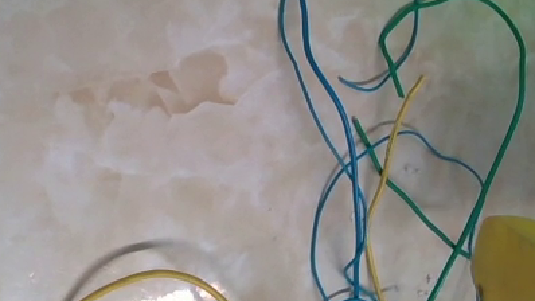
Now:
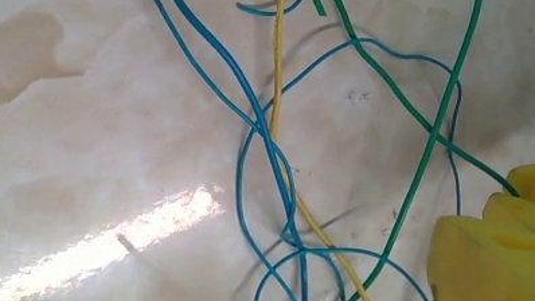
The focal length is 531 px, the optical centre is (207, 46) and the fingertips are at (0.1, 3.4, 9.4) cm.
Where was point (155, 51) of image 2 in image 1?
[281, 99]
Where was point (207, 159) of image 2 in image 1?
[302, 193]
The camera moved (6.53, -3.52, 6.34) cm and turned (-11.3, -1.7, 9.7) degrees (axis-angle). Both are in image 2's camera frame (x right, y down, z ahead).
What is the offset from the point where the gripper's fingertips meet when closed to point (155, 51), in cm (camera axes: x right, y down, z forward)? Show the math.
In image 1: (281, 99)
Lens distortion: small
With the camera's turn undone = (281, 99) rotated by (11.3, 1.7, -9.7) degrees = (296, -20)
Parallax in x = 296 − 155 = 141 px
Pixels from centre = 296 − 207 = 89 px
Depth = (focal length × move right − pixels from centre × move ahead) / parallax = (531 × 6.53 − 89 × 6.34) / 141 = (3467.43 − 564.26) / 141 = 2903.17 / 141 = 20.6 cm
Right of the camera = (x − centre x) × depth / focal length = (155 − 207) × 20.6 / 531 = -2.0 cm
Down from the camera = (y − centre y) × depth / focal length = (51 − 46) × 20.6 / 531 = 0.2 cm
From the fingertips = (right, down, depth) − fingertips = (-2.0, 0.2, 20.6) − (0.1, 3.4, 9.4) = (-2.1, -3.2, 11.2) cm
Between the fingers? no
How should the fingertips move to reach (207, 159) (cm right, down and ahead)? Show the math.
In image 1: (302, 193)
Lens distortion: small
With the camera's turn undone = (302, 193) rotated by (11.3, 1.7, -9.7) degrees = (329, 67)
Parallax in x = 329 − 207 = 122 px
Pixels from centre = 329 − 207 = 122 px
Depth = (focal length × move right − pixels from centre × move ahead) / parallax = (531 × 6.53 − 122 × 6.34) / 122 = (3467.43 − 773.48) / 122 = 2693.95 / 122 = 22.1 cm
Right of the camera = (x − centre x) × depth / focal length = (207 − 207) × 22.1 / 531 = 0.0 cm
Down from the camera = (y − centre y) × depth / focal length = (159 − 46) × 22.1 / 531 = 4.7 cm
From the fingertips = (right, down, depth) − fingertips = (0.0, 4.7, 22.1) − (0.1, 3.4, 9.4) = (-0.1, 1.3, 12.7) cm
Between the fingers? no
